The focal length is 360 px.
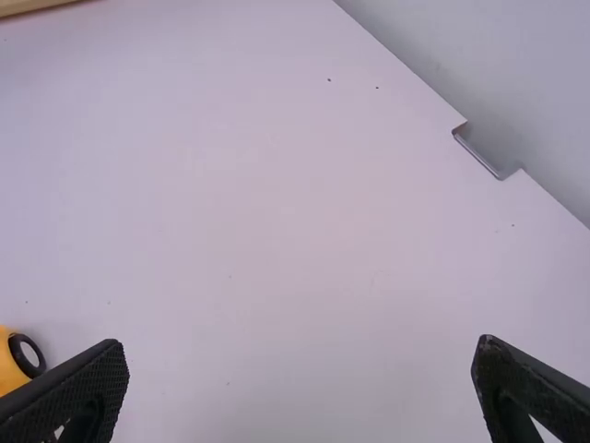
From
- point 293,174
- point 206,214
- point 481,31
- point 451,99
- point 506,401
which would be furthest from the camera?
point 451,99

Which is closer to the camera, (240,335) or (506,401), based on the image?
(506,401)

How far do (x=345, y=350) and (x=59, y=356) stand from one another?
0.17 m

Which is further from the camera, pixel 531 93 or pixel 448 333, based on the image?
pixel 531 93

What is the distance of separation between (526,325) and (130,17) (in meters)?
0.45

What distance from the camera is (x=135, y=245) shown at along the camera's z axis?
24.8 centimetres

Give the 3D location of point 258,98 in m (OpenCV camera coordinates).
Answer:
(-0.034, -0.116, 0.328)

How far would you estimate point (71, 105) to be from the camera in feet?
0.98

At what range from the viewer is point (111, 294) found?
230 millimetres

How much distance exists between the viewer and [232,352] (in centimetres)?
22.3

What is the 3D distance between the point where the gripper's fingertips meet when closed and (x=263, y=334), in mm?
141

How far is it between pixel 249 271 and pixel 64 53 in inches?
10.71

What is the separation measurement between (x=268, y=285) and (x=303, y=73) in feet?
0.72

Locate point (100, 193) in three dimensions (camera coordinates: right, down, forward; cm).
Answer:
(-14.4, -2.4, 26.3)

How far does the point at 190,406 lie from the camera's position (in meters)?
0.21

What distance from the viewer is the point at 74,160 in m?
0.27

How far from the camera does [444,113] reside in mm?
351

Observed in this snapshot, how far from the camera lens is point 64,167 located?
27.0 centimetres

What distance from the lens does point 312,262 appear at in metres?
0.26

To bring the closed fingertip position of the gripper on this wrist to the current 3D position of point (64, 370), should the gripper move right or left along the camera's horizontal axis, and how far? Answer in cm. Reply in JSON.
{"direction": "left", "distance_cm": 4.9}

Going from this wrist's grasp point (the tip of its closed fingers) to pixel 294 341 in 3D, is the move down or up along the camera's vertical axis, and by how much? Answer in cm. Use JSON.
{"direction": "down", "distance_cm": 3.8}

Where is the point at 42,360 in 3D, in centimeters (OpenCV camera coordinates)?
(-14.6, 7.7, 20.6)

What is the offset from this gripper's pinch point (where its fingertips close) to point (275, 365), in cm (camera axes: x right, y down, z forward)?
(-1.4, 5.1, 12.7)

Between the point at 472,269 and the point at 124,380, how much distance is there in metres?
0.25

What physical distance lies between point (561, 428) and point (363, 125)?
0.967 ft

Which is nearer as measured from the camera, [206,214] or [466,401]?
[466,401]

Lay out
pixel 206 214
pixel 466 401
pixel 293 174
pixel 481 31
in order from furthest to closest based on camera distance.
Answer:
pixel 481 31 > pixel 293 174 > pixel 206 214 > pixel 466 401
